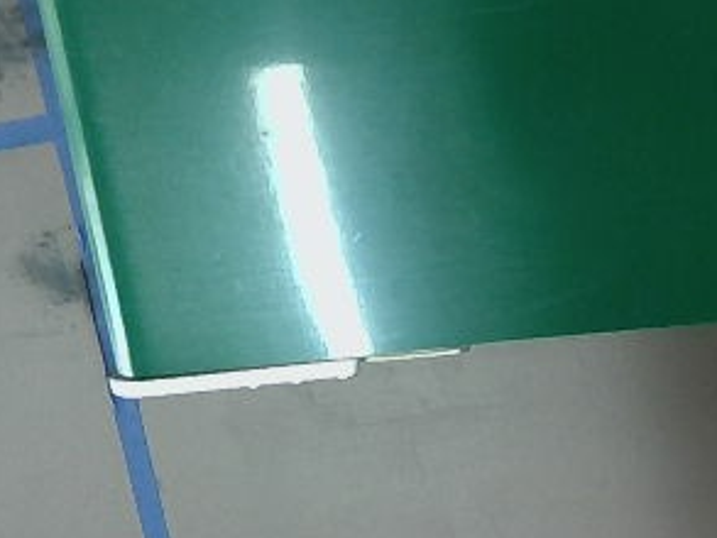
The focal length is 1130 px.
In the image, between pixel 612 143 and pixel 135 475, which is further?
pixel 135 475

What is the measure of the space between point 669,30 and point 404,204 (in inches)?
3.51

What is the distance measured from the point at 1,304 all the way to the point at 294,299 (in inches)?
5.87

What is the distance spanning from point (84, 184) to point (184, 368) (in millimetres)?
64

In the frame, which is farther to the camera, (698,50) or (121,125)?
(121,125)

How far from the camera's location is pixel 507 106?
0.32 meters

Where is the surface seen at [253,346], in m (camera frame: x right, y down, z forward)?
(-0.032, 0.023, 0.349)

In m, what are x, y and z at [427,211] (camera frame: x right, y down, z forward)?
(0.020, -0.017, 0.330)

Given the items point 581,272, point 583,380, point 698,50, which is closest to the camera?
point 698,50

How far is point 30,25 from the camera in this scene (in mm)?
402

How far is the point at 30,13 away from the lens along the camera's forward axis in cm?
40.0

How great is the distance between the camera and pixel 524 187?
0.32 meters

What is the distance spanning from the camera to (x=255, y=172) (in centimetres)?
33.5

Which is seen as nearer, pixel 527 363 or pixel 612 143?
pixel 612 143

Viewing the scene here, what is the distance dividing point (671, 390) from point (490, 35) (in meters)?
0.16

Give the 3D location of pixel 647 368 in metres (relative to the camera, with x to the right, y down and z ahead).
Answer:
(0.103, 0.035, 0.405)

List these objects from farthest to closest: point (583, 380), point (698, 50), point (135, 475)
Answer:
1. point (135, 475)
2. point (583, 380)
3. point (698, 50)

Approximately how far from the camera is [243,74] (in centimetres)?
32.7

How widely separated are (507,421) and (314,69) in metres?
0.16

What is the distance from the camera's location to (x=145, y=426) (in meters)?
0.44

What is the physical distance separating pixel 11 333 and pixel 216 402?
0.274 feet

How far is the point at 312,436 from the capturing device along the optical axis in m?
0.43

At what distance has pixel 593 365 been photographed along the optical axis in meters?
0.41
